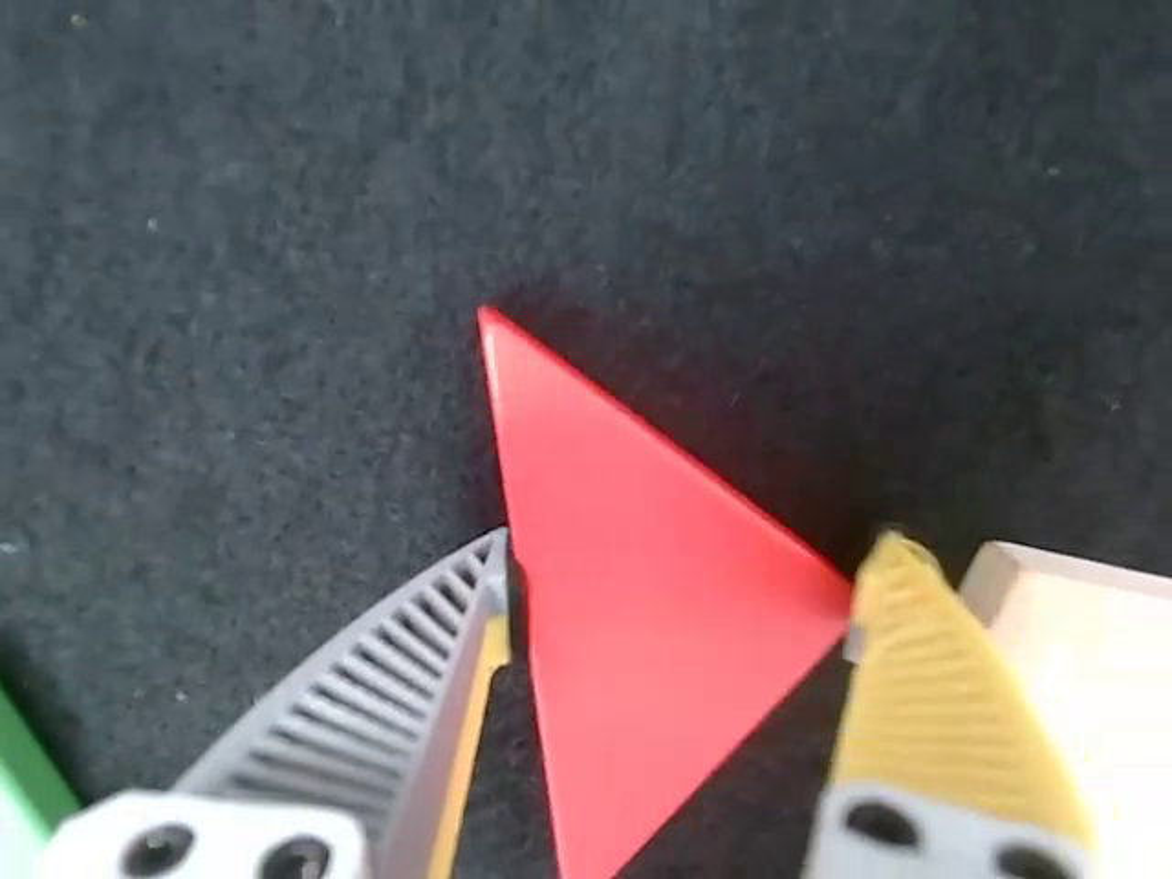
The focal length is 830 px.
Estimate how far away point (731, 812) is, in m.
0.134
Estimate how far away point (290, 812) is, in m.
0.072
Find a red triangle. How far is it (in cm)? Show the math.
Location: (641, 568)
Endpoints: (525, 596), (815, 551)
Apparent size = sqrt((815 - 525)^2 + (596 - 551)^2) = 293 px
Actual size ≈ 4.0 cm
Distance = focal length * actual size / apparent size = 830 * 4.0 / 293 = 11.3 cm
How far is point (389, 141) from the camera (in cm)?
9.2
